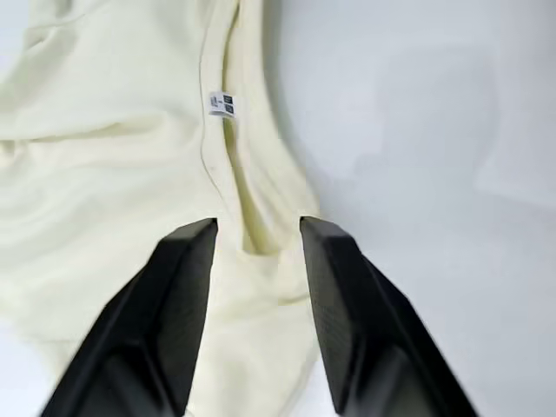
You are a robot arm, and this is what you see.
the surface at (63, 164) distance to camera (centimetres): 20
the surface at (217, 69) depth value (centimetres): 15
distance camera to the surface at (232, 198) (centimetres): 15
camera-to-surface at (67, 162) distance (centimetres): 20
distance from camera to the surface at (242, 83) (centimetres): 15
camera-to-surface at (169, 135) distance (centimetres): 16
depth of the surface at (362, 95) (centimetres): 14
